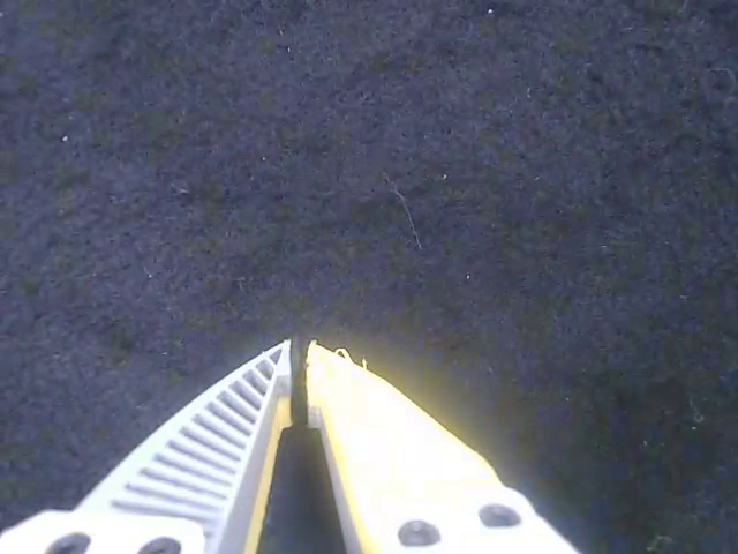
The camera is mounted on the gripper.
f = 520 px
Tell me how far into the scene the surface at x=178, y=96 sits, measured from the camera.
Roughly 16 cm.
Checking: how far is the surface at x=555, y=150 from my camera right now?
Estimated at 15 cm.
Pick the nearer of the surface at x=436, y=20 and the surface at x=391, y=421.
The surface at x=391, y=421, it seems.
From this vantage point, how far off is the surface at x=91, y=237?
That's 15 cm.
Where along the depth axis is the surface at x=377, y=233, counting from the camera?
Its depth is about 15 cm.
Based on this photo, what's the distance between the surface at x=60, y=447 and the surface at x=436, y=20?
They're about 16 cm apart.
